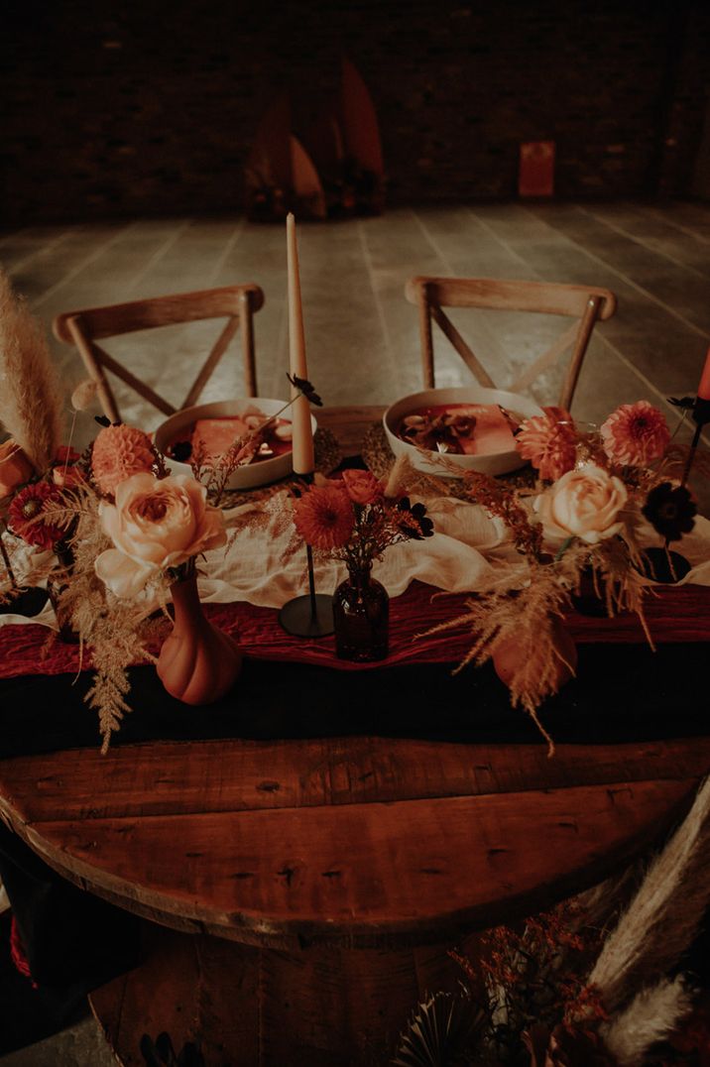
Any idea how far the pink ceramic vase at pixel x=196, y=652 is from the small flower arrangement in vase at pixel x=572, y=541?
In the real scene, the pink ceramic vase at pixel x=196, y=652 and the small flower arrangement in vase at pixel x=572, y=541 are separated by 15.6 inches, point to point.
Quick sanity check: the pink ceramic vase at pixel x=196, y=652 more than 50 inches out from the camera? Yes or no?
No
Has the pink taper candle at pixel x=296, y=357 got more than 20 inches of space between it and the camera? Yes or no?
Yes
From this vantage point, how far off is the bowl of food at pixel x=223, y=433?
The estimated depth of the bowl of food at pixel x=223, y=433 from the camera is 50.9 inches.
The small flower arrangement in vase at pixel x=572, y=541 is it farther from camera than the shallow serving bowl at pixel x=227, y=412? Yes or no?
No
